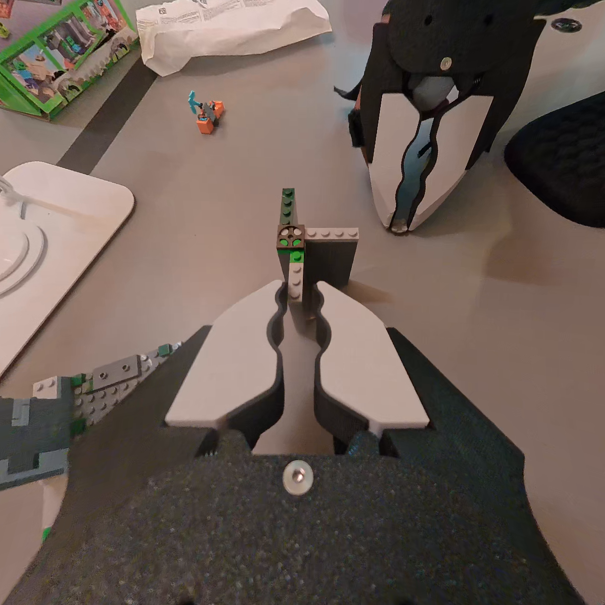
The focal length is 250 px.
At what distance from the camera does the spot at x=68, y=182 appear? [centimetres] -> About 26.8 centimetres.
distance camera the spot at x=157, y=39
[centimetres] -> About 30.5 centimetres.
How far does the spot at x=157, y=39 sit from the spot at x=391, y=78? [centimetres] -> About 32.3 centimetres.
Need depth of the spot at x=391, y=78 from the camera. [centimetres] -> About 16.0 centimetres.
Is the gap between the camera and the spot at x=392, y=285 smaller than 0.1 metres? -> Nope.
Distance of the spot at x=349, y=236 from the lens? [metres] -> About 0.151 metres.
